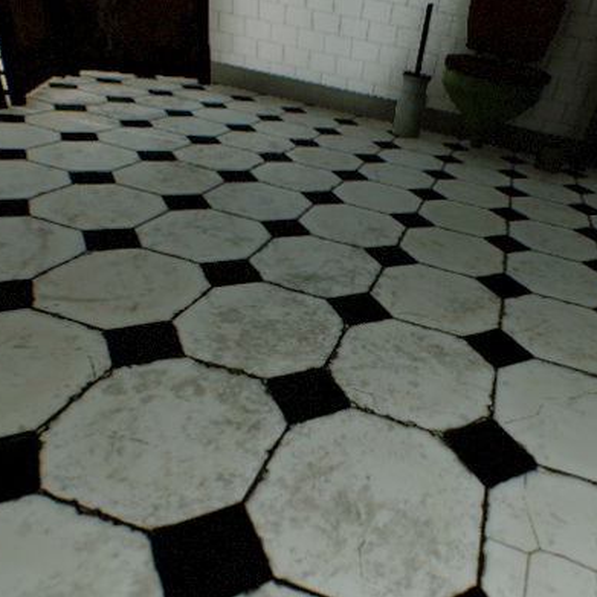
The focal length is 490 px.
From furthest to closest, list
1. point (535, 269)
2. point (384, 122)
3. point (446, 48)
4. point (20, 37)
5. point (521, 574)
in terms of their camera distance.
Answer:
point (384, 122) > point (446, 48) > point (20, 37) > point (535, 269) > point (521, 574)

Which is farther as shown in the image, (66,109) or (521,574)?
(66,109)

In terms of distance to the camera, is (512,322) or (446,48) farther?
(446,48)

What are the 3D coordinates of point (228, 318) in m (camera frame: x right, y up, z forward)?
(-0.18, -0.06, 1.33)

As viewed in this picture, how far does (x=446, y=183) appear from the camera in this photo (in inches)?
103

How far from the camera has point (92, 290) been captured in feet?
4.56

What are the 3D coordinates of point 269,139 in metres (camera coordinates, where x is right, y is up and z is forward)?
(-0.15, 0.91, 2.97)

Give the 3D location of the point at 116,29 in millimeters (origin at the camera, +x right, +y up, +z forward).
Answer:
(-1230, 1860, 3769)

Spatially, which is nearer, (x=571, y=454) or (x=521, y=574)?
(x=521, y=574)

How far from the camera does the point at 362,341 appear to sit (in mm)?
1279

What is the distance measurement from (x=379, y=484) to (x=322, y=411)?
0.21 m

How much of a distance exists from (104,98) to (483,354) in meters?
3.00

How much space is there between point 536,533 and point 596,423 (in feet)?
1.31

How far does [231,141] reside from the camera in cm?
284

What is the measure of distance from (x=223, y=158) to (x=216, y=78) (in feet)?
6.79

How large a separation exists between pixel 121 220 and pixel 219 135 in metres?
1.31

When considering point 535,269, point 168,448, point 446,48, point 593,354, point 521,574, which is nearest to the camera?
point 521,574

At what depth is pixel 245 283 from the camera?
149 centimetres

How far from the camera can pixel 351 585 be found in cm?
72

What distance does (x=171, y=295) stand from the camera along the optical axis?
1401 millimetres

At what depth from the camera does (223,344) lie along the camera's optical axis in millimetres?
1226

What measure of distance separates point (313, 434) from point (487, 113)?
8.37ft

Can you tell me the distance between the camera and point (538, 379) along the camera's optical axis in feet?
3.90
